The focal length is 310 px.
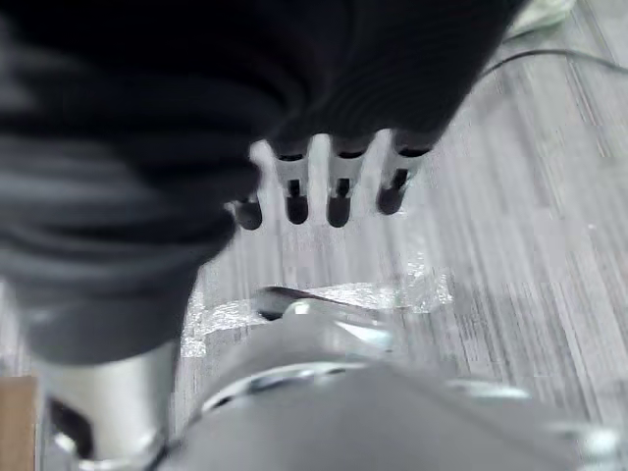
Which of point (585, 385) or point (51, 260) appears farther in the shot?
point (585, 385)

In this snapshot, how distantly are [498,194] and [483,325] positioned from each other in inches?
9.32

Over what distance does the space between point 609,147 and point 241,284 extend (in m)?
0.723

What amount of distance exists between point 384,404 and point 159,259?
17.2 cm

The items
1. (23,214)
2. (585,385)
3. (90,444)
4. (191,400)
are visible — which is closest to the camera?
(23,214)

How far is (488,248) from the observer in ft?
1.848

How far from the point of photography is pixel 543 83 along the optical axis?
1.891ft

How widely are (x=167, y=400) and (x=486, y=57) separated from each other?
0.423ft

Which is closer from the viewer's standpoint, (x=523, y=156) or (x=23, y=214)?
(x=23, y=214)

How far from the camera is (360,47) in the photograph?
0.217 feet

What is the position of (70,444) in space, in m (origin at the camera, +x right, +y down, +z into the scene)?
(-0.069, 0.058, 0.094)

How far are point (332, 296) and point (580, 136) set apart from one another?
20.82 inches

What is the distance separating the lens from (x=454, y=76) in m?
0.080

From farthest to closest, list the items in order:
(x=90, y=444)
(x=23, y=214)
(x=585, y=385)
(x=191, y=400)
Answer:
1. (x=191, y=400)
2. (x=585, y=385)
3. (x=90, y=444)
4. (x=23, y=214)

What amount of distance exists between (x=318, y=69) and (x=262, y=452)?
5.92 inches

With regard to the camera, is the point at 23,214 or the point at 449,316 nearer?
the point at 23,214

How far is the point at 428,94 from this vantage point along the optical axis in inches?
3.35

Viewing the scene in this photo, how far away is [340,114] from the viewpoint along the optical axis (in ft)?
0.287

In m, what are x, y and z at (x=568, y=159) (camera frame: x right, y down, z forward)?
(0.478, -0.160, 0.552)

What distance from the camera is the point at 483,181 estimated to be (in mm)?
578

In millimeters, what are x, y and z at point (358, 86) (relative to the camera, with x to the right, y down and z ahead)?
(15, -40, 78)

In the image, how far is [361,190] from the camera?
629mm

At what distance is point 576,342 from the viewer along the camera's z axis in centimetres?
51.6
